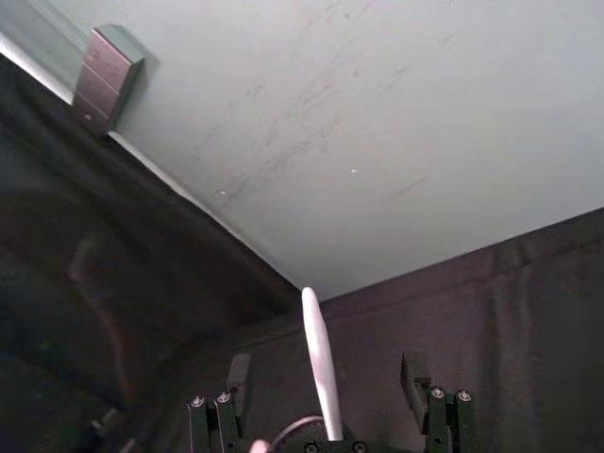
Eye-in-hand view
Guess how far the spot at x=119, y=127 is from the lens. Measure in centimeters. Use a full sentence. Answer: The spot at x=119, y=127 appears at a camera distance of 89.7 cm.
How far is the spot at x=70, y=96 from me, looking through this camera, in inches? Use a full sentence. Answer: From the viewpoint of this photo, the spot at x=70, y=96 is 34.0 in away.
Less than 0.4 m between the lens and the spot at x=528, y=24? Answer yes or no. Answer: no
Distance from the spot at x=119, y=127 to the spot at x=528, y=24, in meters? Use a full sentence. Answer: Going straight from the spot at x=528, y=24 to the spot at x=119, y=127 covers 0.848 m.
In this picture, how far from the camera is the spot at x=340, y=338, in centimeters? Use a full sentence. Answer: Looking through the camera, the spot at x=340, y=338 is about 44.0 cm away.
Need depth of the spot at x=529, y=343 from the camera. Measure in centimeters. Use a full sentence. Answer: From the viewpoint of this photo, the spot at x=529, y=343 is 27.8 cm away.
